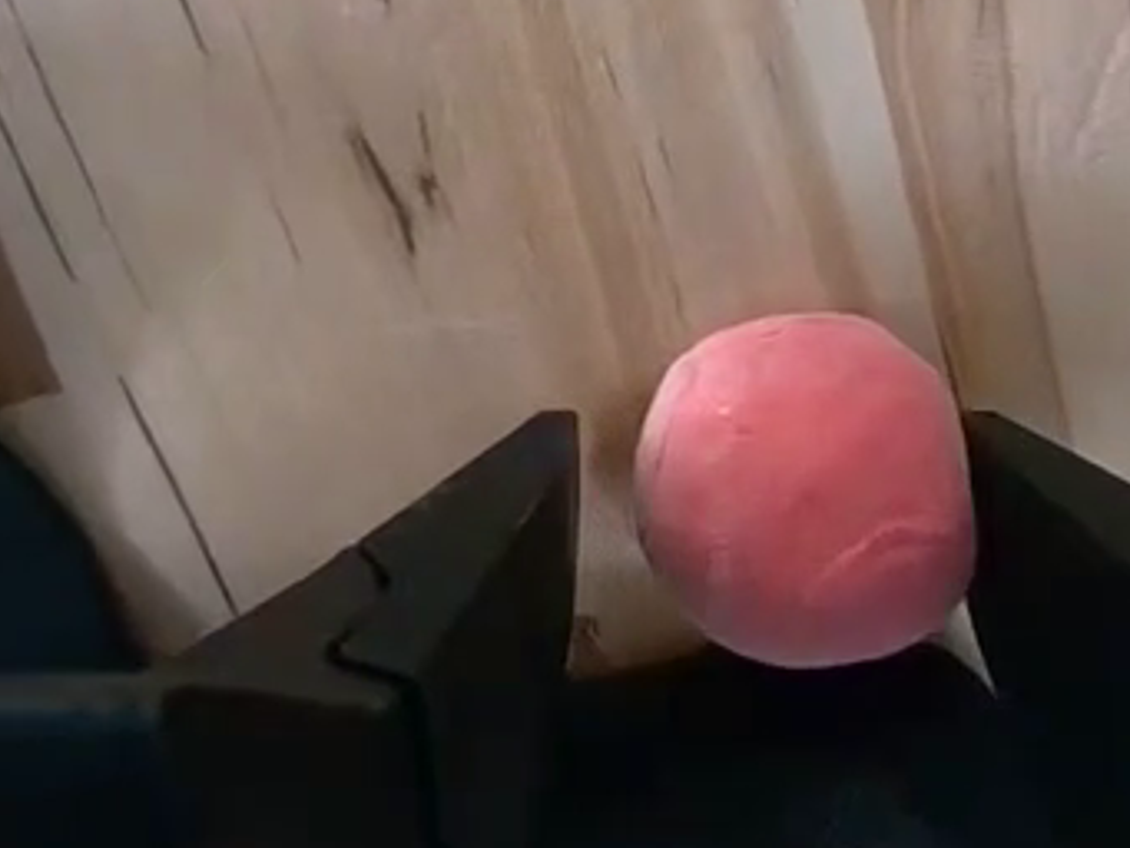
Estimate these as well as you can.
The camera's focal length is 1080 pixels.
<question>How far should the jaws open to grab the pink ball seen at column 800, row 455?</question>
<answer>31 millimetres</answer>
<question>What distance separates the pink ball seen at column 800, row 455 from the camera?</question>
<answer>95 millimetres</answer>
